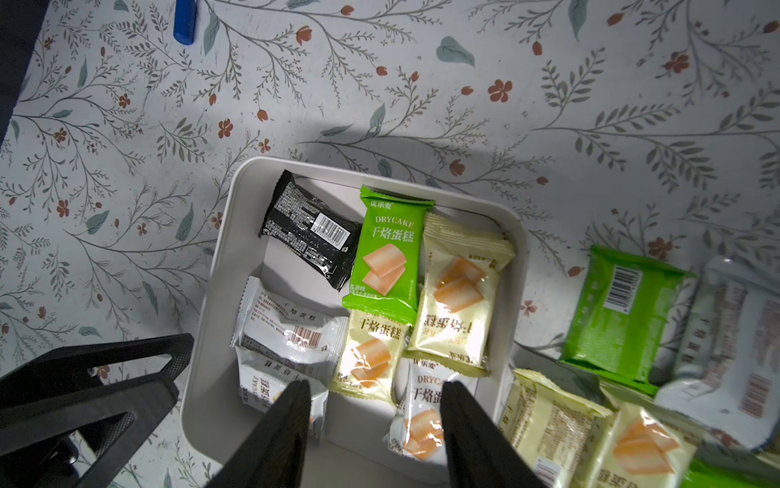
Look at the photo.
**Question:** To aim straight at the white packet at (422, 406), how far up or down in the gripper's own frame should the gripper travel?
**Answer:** In the gripper's frame, the white packet at (422, 406)'s up/down displacement from the approach line is 87 millimeters down.

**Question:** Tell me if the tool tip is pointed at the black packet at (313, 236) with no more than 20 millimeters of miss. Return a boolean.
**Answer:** False

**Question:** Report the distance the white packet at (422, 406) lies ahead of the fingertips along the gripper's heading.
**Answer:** Counting only the direction the gripper points, the white packet at (422, 406) is ahead of the jaw tips by 55 millimeters.

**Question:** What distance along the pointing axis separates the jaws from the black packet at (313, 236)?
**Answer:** The fingertips would come level with the black packet at (313, 236) after a forward move of 125 millimeters.

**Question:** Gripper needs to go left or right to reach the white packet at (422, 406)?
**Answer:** In this image, the white packet at (422, 406) sits on the gripper's right.

